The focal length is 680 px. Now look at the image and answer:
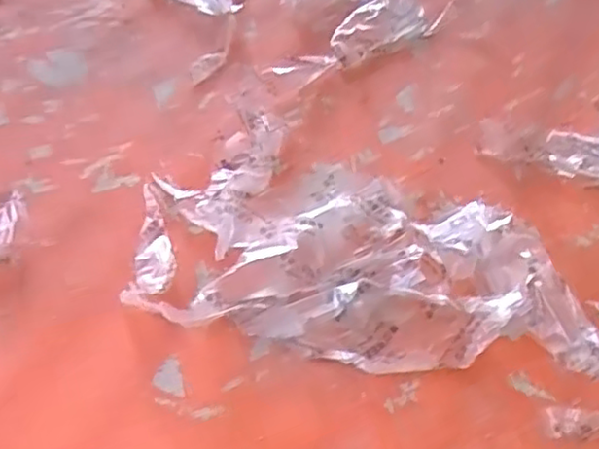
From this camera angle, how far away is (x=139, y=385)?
0.605 m

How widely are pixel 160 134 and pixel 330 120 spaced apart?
0.726ft

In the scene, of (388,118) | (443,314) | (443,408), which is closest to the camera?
(443,408)

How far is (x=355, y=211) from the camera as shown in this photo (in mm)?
692

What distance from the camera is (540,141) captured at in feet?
2.685

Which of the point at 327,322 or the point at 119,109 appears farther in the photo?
the point at 119,109

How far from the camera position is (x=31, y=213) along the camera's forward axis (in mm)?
768

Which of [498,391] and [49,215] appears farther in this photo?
[49,215]

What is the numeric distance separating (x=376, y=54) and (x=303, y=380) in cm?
57.7

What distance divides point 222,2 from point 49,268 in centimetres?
54.9

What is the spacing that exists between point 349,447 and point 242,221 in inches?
9.64

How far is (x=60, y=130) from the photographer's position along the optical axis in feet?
2.977

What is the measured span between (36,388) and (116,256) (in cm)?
15.9

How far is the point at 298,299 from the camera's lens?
651mm

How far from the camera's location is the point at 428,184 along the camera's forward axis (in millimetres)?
797

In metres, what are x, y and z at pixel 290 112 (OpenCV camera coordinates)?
(-0.012, -0.150, 0.908)

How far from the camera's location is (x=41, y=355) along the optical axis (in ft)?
2.089

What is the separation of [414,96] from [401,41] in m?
0.144

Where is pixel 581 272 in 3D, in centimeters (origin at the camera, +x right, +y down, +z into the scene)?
(29.2, 5.0, 68.6)

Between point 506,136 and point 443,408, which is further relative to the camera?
point 506,136

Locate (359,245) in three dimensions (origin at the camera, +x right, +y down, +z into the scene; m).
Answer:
(0.062, 0.021, 0.693)

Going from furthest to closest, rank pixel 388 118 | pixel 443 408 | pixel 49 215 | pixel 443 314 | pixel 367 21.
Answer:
pixel 367 21, pixel 388 118, pixel 49 215, pixel 443 314, pixel 443 408

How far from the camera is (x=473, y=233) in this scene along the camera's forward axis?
0.610m
